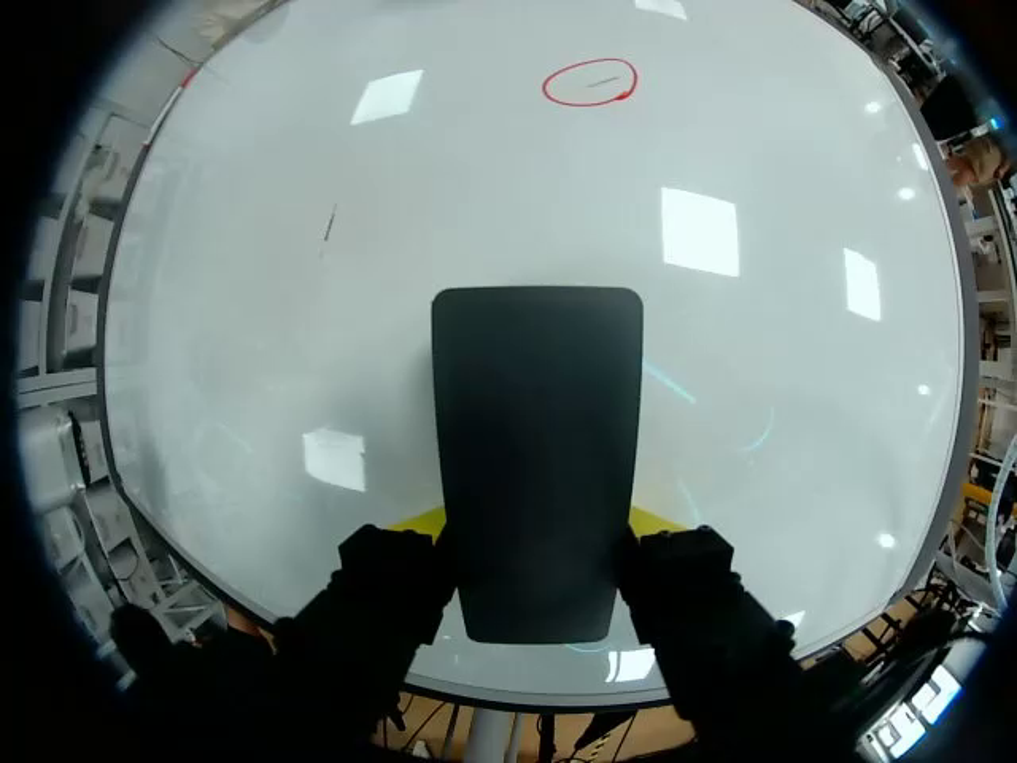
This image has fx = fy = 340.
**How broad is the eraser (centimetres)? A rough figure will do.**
From the image, the width of the eraser is estimated at 5 cm.

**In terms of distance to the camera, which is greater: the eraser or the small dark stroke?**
As for the eraser and the small dark stroke, the farther away is the small dark stroke.

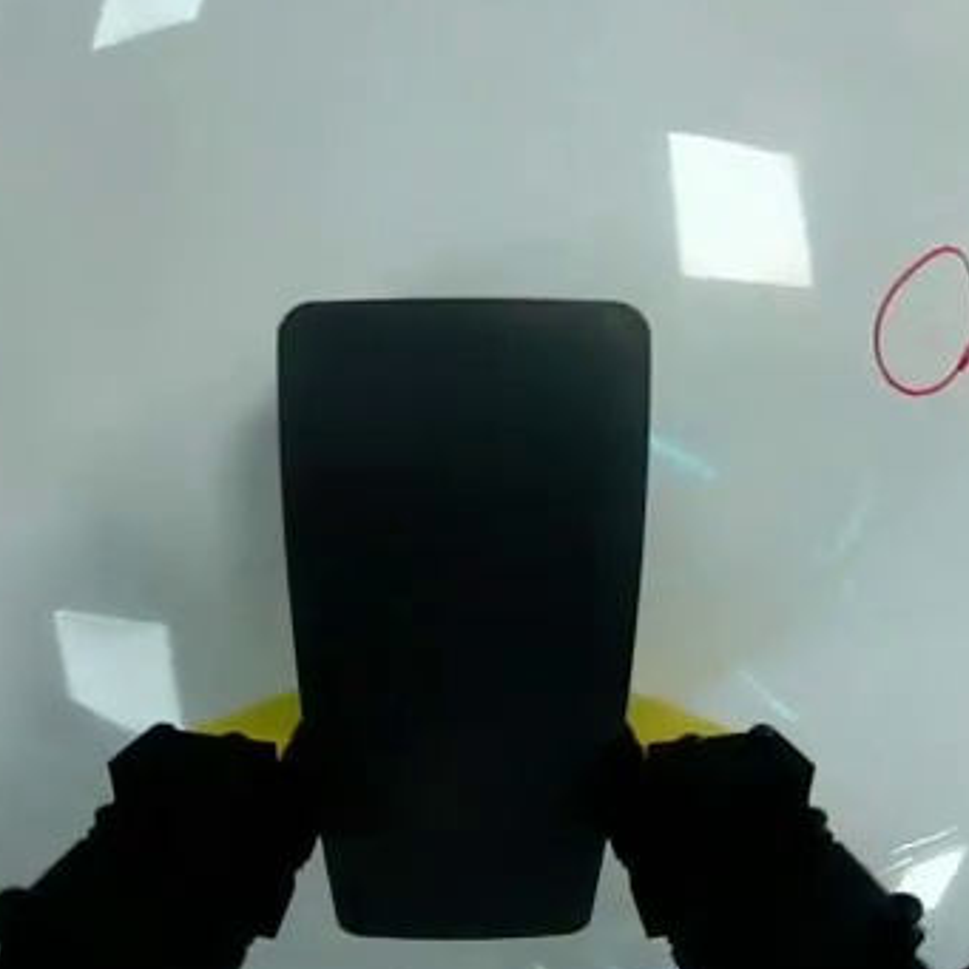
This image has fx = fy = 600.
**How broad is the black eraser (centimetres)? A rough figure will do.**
From the image, the width of the black eraser is estimated at 5 cm.

